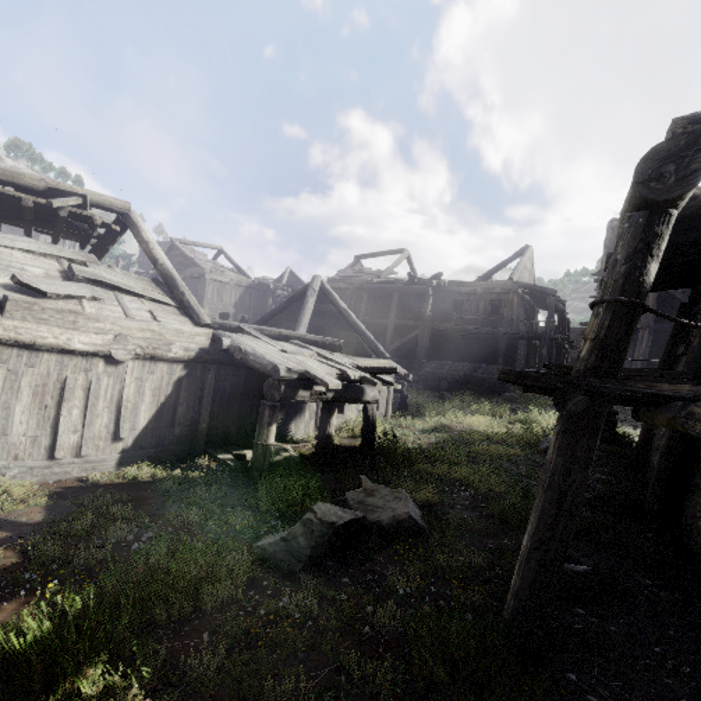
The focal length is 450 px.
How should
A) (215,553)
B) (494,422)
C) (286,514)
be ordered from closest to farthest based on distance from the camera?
1. (215,553)
2. (286,514)
3. (494,422)

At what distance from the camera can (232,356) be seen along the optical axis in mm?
10715

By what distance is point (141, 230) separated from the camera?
1252 centimetres

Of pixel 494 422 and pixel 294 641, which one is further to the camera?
pixel 494 422

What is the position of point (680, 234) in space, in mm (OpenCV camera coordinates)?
(5627, -1941, 8120)

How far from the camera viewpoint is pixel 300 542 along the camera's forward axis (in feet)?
20.5

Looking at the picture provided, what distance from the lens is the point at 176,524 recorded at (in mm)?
6884

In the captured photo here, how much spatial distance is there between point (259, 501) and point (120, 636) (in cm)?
453

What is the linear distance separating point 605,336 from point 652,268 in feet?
2.58

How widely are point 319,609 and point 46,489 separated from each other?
17.7 feet

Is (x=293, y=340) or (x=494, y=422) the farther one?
(x=494, y=422)

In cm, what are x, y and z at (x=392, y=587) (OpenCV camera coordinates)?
(56, 324, 593)

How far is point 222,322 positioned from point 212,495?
7.28 meters

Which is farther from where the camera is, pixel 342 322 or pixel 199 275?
pixel 199 275

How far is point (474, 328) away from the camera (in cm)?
2717

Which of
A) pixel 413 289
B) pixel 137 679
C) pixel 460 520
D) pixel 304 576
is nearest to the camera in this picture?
pixel 137 679

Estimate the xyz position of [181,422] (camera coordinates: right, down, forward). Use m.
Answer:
(-4.08, 1.77, 10.44)

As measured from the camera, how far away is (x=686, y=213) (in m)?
6.55

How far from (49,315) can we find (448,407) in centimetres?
1567

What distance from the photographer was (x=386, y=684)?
4.00 meters

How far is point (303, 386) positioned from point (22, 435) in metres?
5.60

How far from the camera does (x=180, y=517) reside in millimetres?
6932

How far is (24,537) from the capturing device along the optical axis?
580 centimetres
